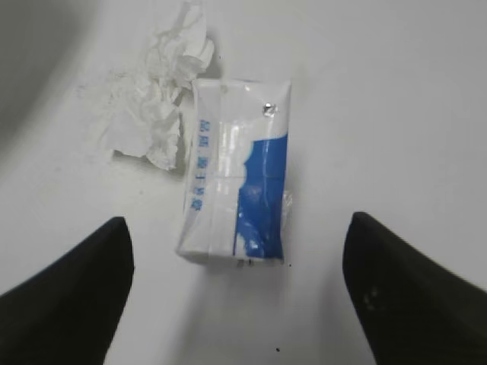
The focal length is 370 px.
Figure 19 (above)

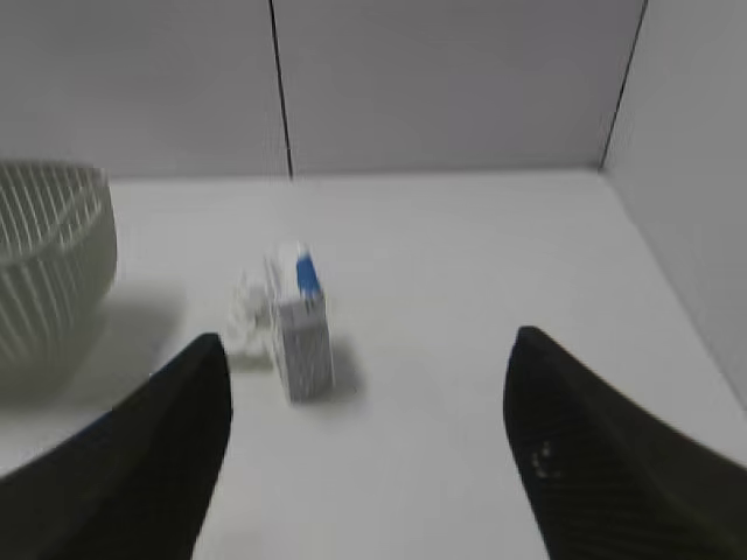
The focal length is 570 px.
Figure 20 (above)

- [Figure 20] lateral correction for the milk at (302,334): Left.
